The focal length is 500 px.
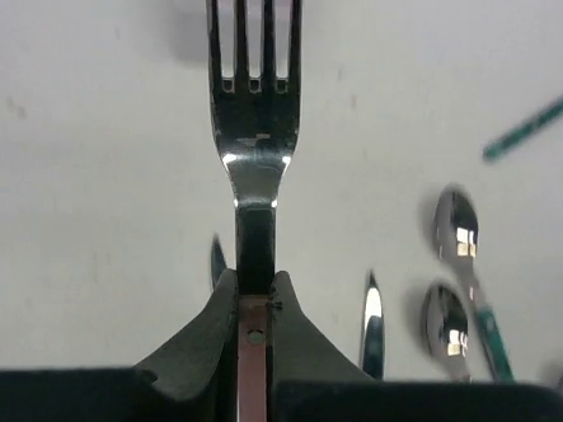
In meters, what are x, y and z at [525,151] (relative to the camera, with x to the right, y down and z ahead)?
(0.214, -0.052, 0.433)

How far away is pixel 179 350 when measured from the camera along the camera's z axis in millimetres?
90

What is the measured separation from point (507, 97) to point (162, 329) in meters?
0.357

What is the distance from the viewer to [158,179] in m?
0.368

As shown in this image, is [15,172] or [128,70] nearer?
[15,172]

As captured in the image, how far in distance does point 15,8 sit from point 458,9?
0.382m

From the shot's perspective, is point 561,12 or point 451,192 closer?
point 451,192

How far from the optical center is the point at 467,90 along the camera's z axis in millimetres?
440

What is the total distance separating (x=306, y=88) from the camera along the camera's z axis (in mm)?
413

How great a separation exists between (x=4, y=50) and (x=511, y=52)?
1.423 feet

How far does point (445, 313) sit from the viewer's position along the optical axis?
35.3 cm

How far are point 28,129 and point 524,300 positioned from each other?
402mm

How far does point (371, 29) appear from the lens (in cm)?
44.2

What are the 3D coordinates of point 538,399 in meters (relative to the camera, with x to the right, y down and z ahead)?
(0.017, 0.012, 0.032)

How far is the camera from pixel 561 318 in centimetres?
39.2

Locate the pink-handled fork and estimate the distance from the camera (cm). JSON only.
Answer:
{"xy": [253, 159], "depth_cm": 12.8}

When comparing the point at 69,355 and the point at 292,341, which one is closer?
the point at 292,341

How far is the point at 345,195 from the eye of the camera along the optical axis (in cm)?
39.0
